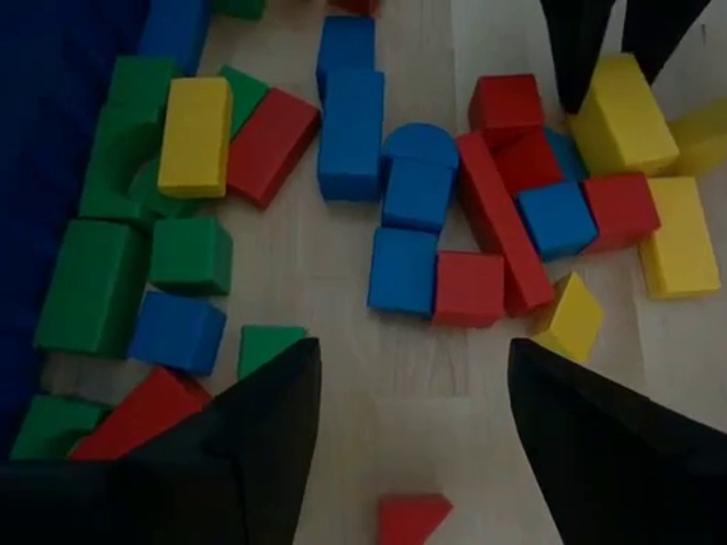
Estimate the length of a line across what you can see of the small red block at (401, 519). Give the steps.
Physical size: about 2.6 cm
Endpoints: (377, 519), (444, 519)
Size in the image = 444 - 377 = 67 px
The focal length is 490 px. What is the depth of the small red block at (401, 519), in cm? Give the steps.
Distance from the camera = focal length * physical size / size in the image = 490 * 2.6 / 67 = 19.0 cm
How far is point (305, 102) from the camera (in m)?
0.26
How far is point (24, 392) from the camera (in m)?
0.21
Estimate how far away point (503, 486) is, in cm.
22.3
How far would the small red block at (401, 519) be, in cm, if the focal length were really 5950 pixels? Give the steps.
Distance from the camera = focal length * physical size / size in the image = 5950 * 2.6 / 67 = 230.9 cm
